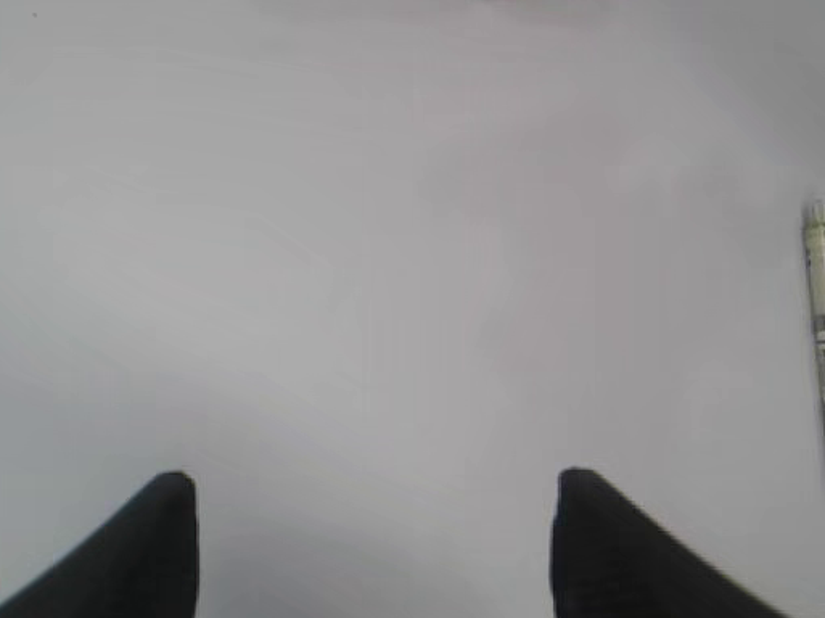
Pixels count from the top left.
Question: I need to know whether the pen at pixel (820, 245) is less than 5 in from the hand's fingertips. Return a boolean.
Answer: False

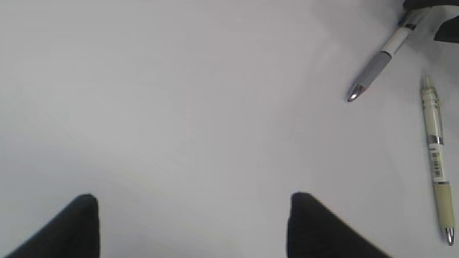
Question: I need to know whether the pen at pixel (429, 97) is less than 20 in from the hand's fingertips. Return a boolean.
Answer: True

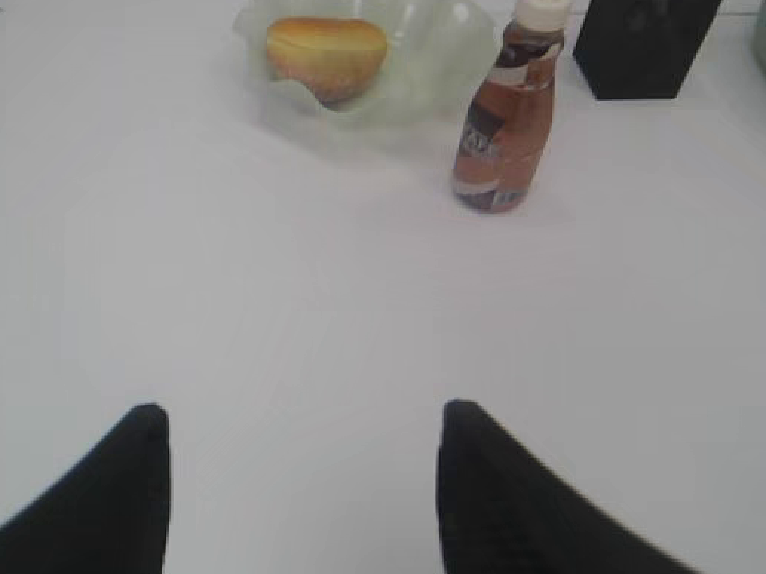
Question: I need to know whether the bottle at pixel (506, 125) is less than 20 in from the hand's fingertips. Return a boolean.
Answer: True

